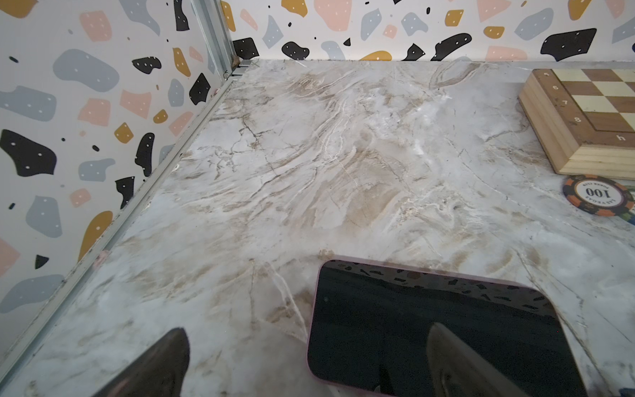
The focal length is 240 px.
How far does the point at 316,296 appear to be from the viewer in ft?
0.525

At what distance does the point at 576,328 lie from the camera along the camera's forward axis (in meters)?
0.151

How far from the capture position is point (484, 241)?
7.42 inches

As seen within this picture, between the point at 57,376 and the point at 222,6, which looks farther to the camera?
the point at 222,6

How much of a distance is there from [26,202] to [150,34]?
23.4 cm

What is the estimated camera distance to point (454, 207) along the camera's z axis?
0.208 metres

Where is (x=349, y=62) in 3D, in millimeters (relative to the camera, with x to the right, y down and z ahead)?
(49, -198, 382)

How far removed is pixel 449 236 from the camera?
19.2 cm

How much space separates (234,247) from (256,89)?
245 millimetres

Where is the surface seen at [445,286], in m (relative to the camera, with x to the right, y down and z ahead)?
(0.084, 0.054, 0.161)

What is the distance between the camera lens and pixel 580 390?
0.129 metres

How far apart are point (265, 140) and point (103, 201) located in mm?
202

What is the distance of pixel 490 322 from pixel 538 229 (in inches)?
3.63

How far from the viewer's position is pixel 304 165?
0.250 m

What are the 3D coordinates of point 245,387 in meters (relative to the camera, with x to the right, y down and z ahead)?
(-0.043, 0.106, 0.140)

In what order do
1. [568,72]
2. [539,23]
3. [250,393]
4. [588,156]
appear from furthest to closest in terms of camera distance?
[539,23]
[568,72]
[588,156]
[250,393]

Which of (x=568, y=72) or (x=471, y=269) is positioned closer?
(x=471, y=269)

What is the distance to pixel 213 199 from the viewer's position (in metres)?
0.231

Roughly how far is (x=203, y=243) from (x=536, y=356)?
0.767 feet

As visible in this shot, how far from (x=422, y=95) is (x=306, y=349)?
301 mm

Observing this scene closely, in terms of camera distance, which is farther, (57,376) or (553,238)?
(553,238)

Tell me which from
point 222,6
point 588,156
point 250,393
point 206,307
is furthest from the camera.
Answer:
point 222,6

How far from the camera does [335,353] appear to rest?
14.2 centimetres
